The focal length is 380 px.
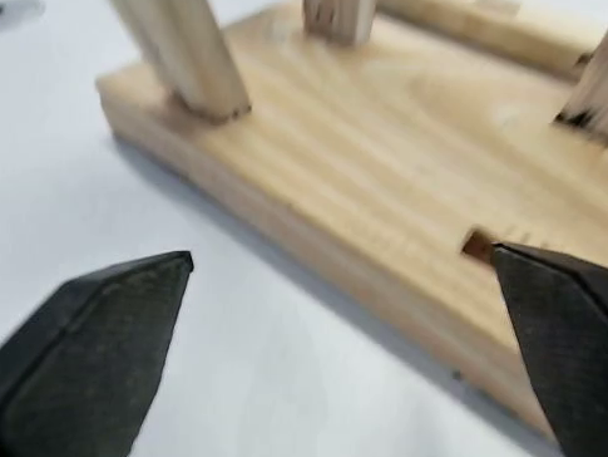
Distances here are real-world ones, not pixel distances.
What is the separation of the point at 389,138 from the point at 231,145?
7.4 centimetres

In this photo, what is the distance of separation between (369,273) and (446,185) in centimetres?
5.5

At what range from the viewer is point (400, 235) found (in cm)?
14.2

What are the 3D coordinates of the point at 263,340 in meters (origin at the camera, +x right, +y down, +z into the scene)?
(-0.015, 0.043, 0.145)

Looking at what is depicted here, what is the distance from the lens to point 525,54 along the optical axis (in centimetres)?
23.9

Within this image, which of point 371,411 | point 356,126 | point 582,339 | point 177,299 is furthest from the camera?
point 356,126

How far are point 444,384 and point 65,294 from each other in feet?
0.42

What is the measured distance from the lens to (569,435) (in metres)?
0.07

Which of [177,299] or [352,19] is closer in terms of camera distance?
[177,299]

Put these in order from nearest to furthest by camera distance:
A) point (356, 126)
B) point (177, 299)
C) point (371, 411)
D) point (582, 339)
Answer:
1. point (582, 339)
2. point (177, 299)
3. point (371, 411)
4. point (356, 126)

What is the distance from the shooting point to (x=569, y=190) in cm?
16.4

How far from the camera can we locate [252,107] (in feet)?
0.63

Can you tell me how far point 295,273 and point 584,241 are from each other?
11.5cm

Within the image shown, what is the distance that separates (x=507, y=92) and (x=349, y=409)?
0.625 feet

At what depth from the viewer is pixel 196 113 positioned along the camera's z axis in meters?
0.19

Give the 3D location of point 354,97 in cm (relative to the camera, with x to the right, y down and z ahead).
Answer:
(2.7, -6.9, 20.4)

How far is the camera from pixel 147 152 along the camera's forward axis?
0.20 m

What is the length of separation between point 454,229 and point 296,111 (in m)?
0.10

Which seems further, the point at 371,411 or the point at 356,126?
the point at 356,126

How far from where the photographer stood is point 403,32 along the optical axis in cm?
25.6

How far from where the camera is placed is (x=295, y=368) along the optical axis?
13.9cm

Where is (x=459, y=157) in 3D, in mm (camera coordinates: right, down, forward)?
(72, -33, 175)

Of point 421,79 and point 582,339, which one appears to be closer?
point 582,339
